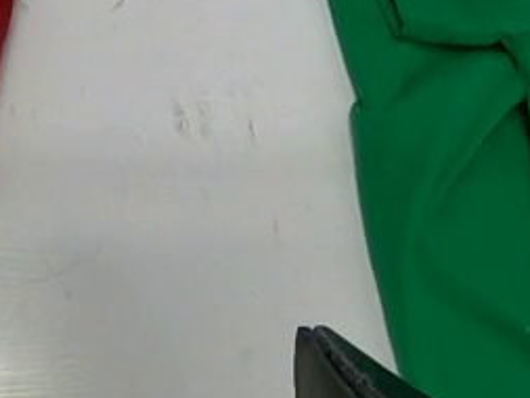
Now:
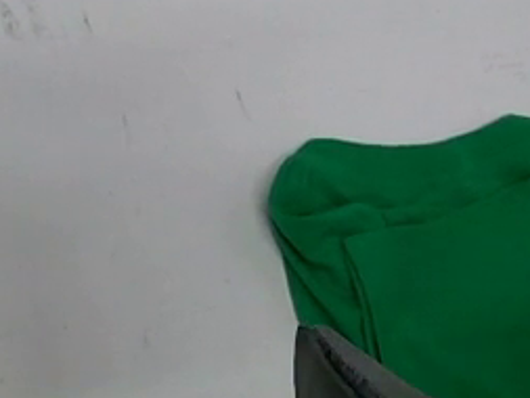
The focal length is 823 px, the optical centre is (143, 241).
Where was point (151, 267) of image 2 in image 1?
[283, 369]
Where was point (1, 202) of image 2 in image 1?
[149, 286]
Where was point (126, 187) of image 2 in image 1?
[268, 289]
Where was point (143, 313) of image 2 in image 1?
out of view
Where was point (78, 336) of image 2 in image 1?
out of view
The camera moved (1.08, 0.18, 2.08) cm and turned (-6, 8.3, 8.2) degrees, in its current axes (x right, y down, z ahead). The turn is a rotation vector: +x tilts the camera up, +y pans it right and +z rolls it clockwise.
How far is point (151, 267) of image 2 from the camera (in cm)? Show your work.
In image 1: (283, 369)
Lens distortion: small
With the camera's turn undone = (283, 369) rotated by (6, -8.3, -8.2) degrees = (172, 268)
Disparity in x = 172 - 151 = 21 px
Pixels from centre = 172 - 143 = 29 px
Depth = (focal length * move right - pixels from centre * move ahead) / disparity = (823 * 1.08 - 29 * 2.08) / 21 = (888.84 - 60.32) / 21 = 828.52 / 21 = 39.5 cm
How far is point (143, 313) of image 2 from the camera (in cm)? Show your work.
In image 1: out of view, so can't triangulate
Estimated depth: about 38.0 cm
